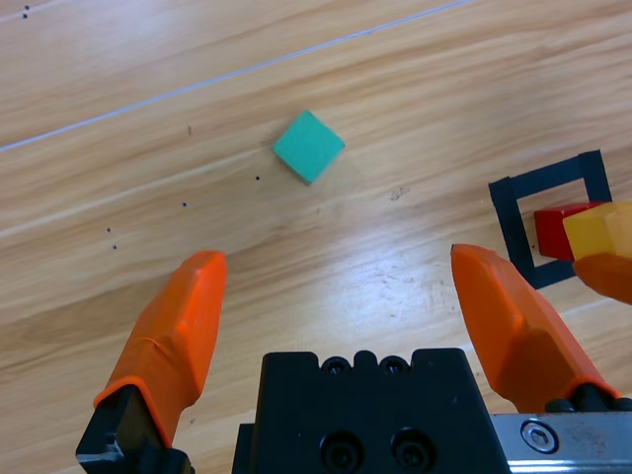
- depth of pixel (622, 215)
[cm] Reply in plain English.
- 25.4 cm or so.
- From where this photo was taken, how far away is pixel (305, 55)? [cm] Reply in plain English.
- It's about 32.7 cm away.
- So how far away from us is pixel (578, 434) in this picture? [cm] Reply in plain English.
- I'd say 6.8 cm.
- Which is at less depth: pixel (435, 98) or pixel (395, 413)? Reply in plain English.
- Looks like pixel (395, 413).
- Would pixel (225, 160) be more than 50 cm from the camera in this shot?
- No.
